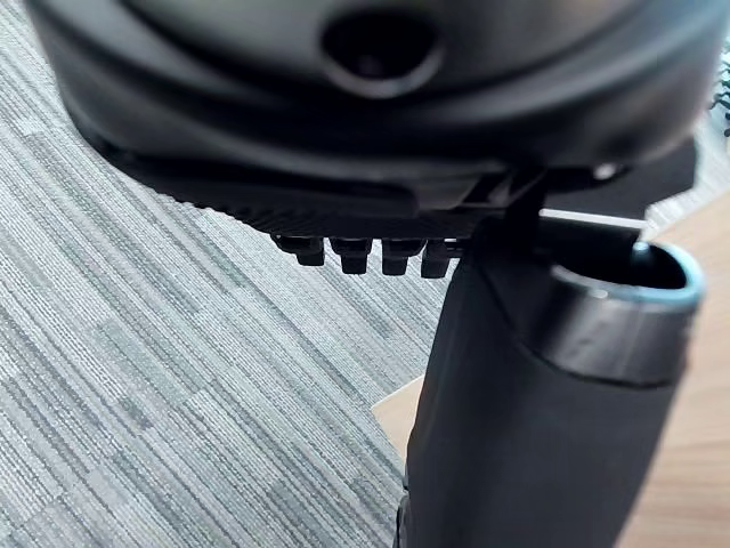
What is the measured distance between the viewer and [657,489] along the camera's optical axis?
0.187 metres

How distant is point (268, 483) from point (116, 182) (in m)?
0.499

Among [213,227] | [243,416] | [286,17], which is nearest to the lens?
[286,17]

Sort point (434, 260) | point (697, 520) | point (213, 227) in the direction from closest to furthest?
point (434, 260), point (697, 520), point (213, 227)

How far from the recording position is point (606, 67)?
0.040 m

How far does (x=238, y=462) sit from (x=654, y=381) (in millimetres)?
480

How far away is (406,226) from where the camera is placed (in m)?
0.081

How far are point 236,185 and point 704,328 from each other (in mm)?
202

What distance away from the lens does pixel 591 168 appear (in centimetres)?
5.0

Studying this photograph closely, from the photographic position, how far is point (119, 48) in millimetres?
40

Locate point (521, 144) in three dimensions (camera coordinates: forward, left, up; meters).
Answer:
(0.048, -0.020, 0.021)

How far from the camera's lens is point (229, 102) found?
0.045 metres

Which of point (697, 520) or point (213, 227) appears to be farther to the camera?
point (213, 227)

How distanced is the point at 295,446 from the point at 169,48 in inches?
19.24

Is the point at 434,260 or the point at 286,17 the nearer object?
the point at 286,17

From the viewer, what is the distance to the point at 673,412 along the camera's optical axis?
0.549ft

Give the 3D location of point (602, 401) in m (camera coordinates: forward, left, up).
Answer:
(0.047, -0.031, -0.015)

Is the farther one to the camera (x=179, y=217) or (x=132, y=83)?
(x=179, y=217)

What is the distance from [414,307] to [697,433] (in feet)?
1.604

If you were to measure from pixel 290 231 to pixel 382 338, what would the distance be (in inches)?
20.09

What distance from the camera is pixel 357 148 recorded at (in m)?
0.049

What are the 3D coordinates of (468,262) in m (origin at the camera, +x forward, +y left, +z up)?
(0.062, -0.016, 0.005)

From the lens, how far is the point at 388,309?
61.5 cm
